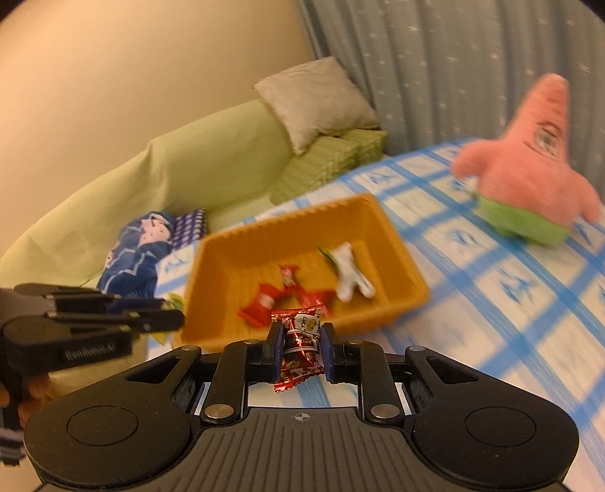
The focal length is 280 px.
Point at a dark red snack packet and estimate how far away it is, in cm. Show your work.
Position in the image: (257, 313)
Endpoints: (249, 323), (276, 287)
Size in the image = sqrt((276 - 249)**2 + (323 - 287)**2) = 45 px
Actual size ~ 5.8 cm
Depth = focal length * actual size / size in the image = 280 * 5.8 / 45 = 36.1 cm
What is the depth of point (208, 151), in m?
1.16
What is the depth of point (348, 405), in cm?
25.2
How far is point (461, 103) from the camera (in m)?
0.66
